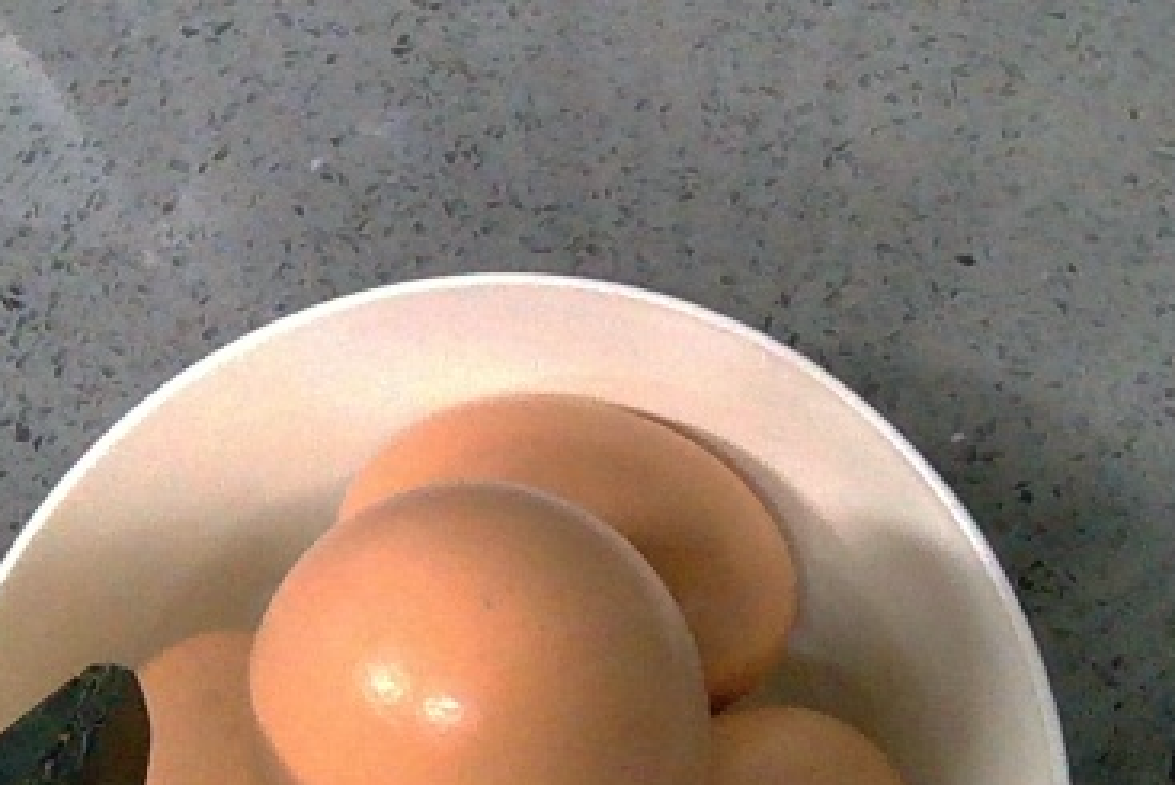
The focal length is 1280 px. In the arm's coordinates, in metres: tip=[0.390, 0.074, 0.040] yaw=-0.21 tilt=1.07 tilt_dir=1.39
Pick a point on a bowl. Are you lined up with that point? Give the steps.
Bowl: at (171, 533)
Where the gripper would land, going straight down: (633, 710)
Gap right in the picture: about -0.054 m
Gap up in the picture: about 0.036 m
Picture right, in the arm's axes = (cos(yaw), sin(yaw)) = (cos(-0.21), sin(-0.21)) = (0.978, -0.208)
Picture up, in the arm's axes = (-sin(yaw), cos(yaw)) = (0.208, 0.978)
Move = gap right * picture right + gap up * picture up = -0.054 * (0.978, -0.208) + 0.036 * (0.208, 0.978) = (-0.045, 0.046) m
Target = tip + move = (0.390, 0.074) + (-0.045, 0.046) = (0.345, 0.120) m
Distance to move = sqrt((-0.045)^2 + 0.046^2) = 0.064 m
Lined up (within 0.02 m)? 0.064 >= 0.02, so no
